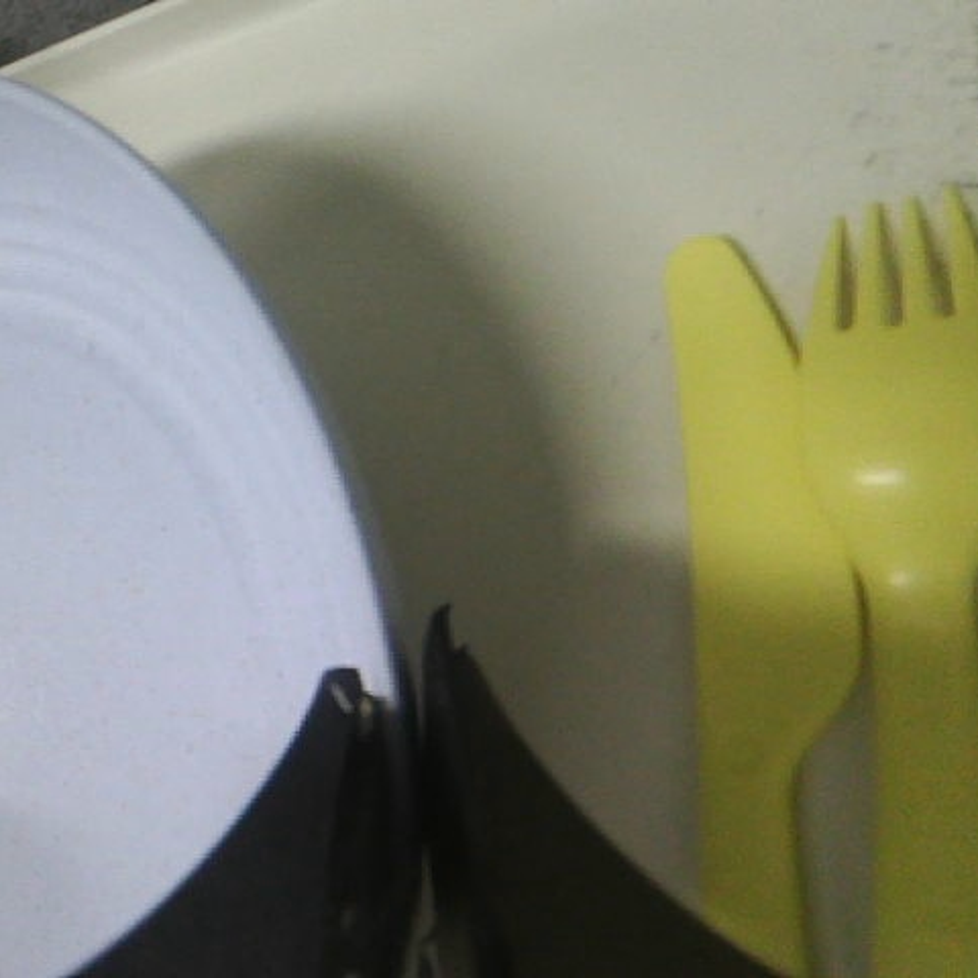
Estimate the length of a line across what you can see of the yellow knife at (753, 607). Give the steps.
Actual span ≈ 2.1 cm
Endpoints: (693, 611), (855, 601)
Span in pixels = √((855 − 693)² + (611 − 601)²) = 162 px
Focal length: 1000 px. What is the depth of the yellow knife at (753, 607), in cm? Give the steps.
Depth = focal length × actual span ÷ span in pixels = 1000 × 2.1 ÷ 162 = 13.0 cm
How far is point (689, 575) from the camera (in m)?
0.148
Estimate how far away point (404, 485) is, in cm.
17.9
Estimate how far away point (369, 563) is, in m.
0.112
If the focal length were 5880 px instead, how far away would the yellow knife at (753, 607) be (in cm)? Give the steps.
Depth = focal length × actual span ÷ span in pixels = 5880 × 2.1 ÷ 162 = 76.2 cm
